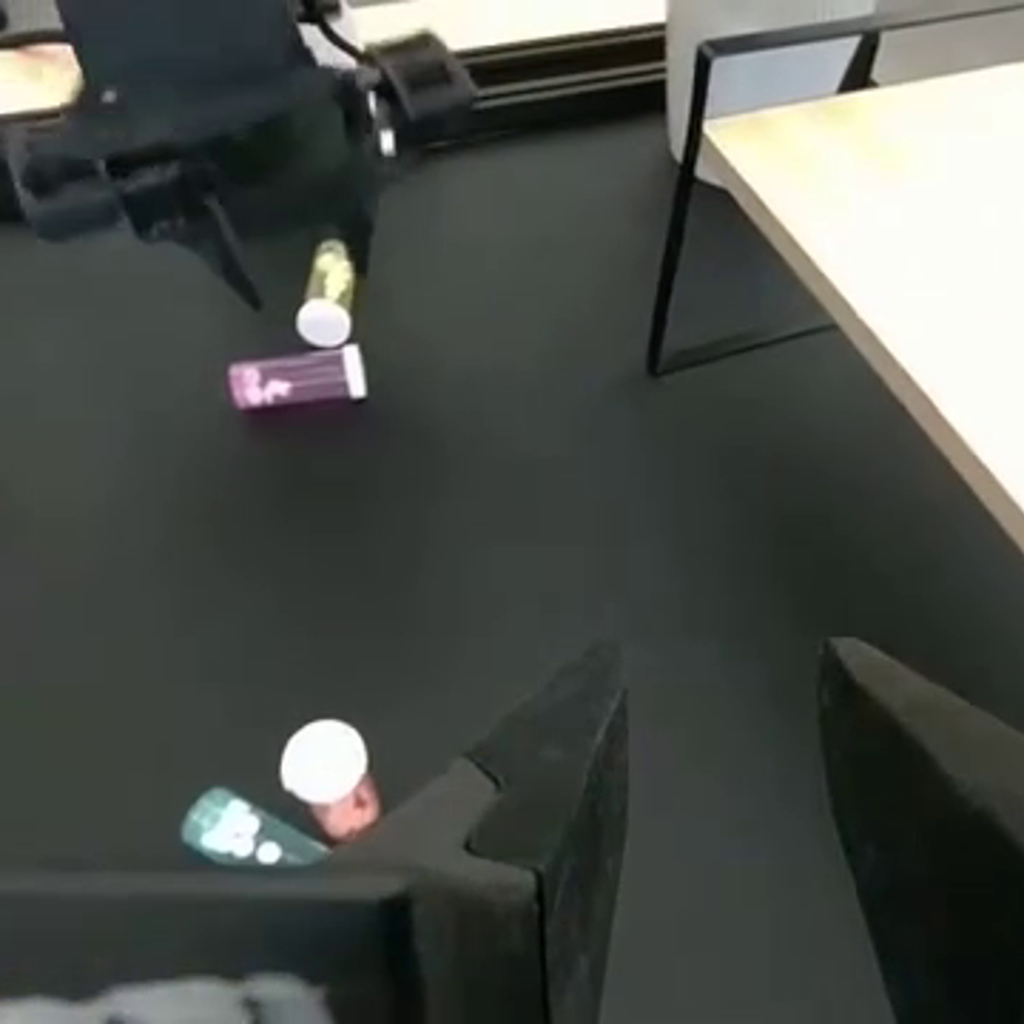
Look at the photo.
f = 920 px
I need the width of the white round cap located at <328, 755>. Report lengths in cm.
Answer:
Around 2.8 centimetres
